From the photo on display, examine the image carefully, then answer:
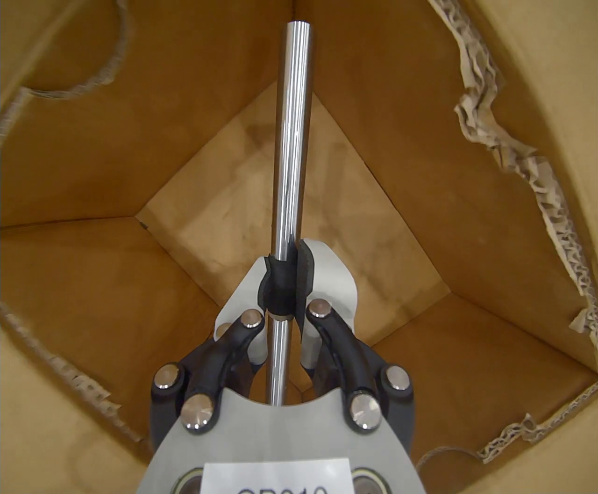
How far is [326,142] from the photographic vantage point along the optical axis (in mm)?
214

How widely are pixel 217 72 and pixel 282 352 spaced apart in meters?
0.18

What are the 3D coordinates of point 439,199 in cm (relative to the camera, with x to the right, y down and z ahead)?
(10.2, -3.6, 14.7)

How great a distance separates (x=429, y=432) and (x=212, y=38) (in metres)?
0.29

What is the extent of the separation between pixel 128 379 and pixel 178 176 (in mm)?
180

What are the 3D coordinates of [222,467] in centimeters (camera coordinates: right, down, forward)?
(-1.6, 5.1, 5.3)

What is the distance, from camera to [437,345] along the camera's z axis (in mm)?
211

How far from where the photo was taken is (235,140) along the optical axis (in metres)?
0.22

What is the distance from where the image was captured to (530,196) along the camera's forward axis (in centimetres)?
8.4

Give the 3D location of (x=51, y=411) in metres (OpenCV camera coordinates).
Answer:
(-0.115, 0.076, 0.102)

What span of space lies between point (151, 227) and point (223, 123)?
13.3cm

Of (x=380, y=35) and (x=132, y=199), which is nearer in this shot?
(x=380, y=35)

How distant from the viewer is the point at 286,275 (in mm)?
122

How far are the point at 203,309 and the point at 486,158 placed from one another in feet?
0.84

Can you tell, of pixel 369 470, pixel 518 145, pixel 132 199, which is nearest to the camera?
pixel 369 470

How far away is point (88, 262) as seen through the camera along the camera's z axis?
0.16 meters

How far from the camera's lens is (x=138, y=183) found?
0.19 metres

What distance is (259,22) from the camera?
0.12 m

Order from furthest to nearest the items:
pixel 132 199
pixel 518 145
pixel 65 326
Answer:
pixel 132 199 > pixel 65 326 > pixel 518 145

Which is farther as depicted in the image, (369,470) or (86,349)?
(86,349)

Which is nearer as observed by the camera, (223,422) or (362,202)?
(223,422)

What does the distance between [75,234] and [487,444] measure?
0.32 meters

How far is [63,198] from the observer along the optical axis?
0.464 ft
